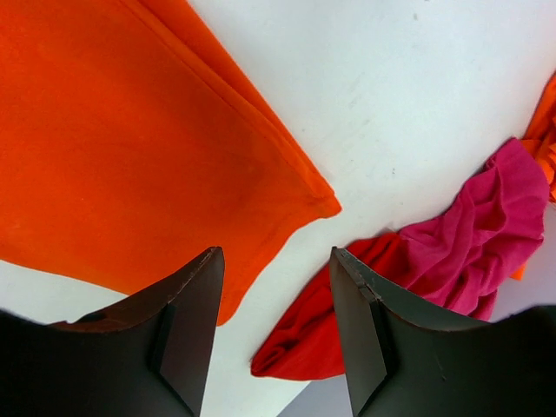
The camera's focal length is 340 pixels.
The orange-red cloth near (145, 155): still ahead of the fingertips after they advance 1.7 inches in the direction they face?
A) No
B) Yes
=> B) Yes
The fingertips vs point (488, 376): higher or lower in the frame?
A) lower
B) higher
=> B) higher
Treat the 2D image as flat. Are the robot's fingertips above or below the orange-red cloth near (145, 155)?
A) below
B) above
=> A) below
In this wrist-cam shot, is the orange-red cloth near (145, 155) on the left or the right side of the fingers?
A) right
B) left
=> B) left
